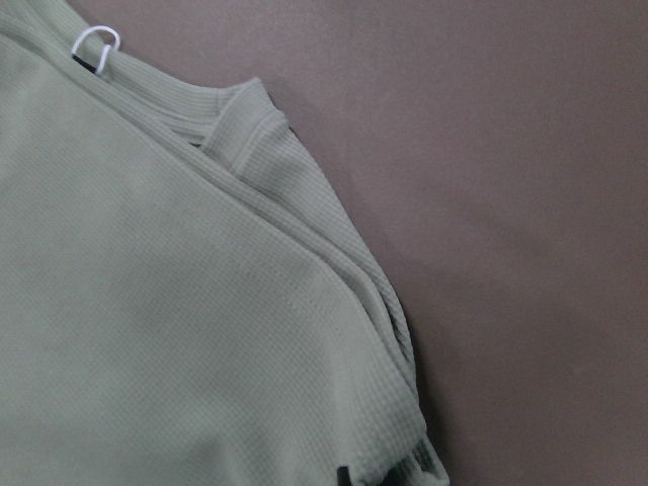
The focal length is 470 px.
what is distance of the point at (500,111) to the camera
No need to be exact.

approximately 18 cm

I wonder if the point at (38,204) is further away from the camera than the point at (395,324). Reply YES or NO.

YES

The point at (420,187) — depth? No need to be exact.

approximately 19 cm

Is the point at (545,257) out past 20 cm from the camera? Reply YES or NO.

NO

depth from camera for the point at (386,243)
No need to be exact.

approximately 19 cm

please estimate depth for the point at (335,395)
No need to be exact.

approximately 18 cm

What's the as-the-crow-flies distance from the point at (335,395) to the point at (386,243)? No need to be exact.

approximately 6 cm

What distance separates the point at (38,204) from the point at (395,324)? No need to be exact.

approximately 18 cm

